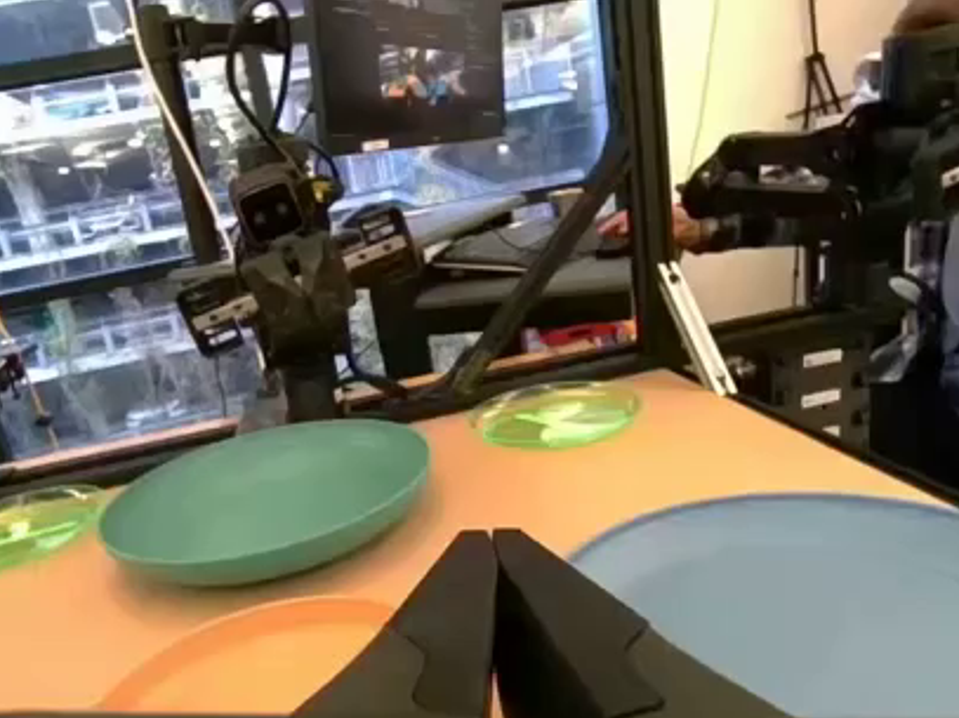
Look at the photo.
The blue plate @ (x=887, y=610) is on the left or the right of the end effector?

right

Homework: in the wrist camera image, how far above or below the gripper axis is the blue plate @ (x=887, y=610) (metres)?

down 0.147

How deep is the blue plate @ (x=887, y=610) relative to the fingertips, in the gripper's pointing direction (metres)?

0.207

